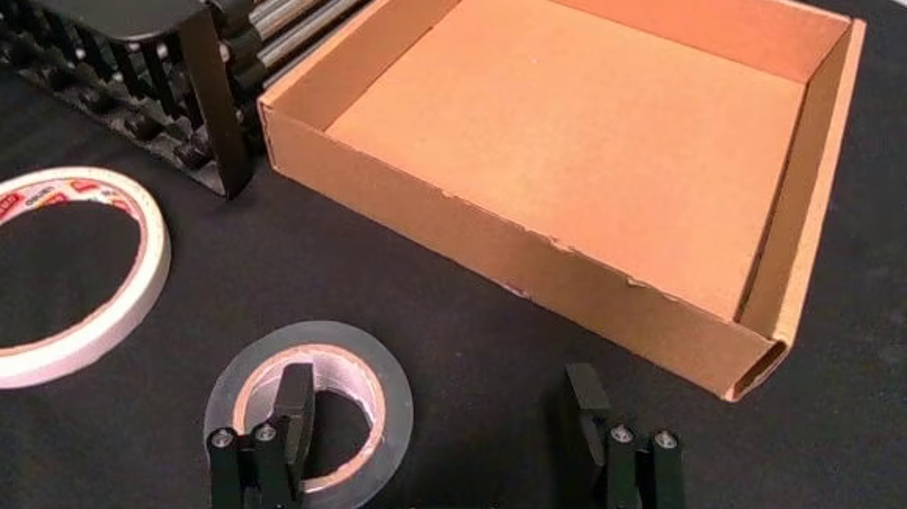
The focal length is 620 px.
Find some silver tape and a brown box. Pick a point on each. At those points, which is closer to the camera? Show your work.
Silver tape: pixel (389, 378), depth ~ 19.5 cm
Brown box: pixel (431, 220), depth ~ 23.0 cm
Depths: 19.5 < 23.0
Closer to the camera: silver tape
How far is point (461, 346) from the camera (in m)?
0.217
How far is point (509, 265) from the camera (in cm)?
22.2
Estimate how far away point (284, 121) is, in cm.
24.0
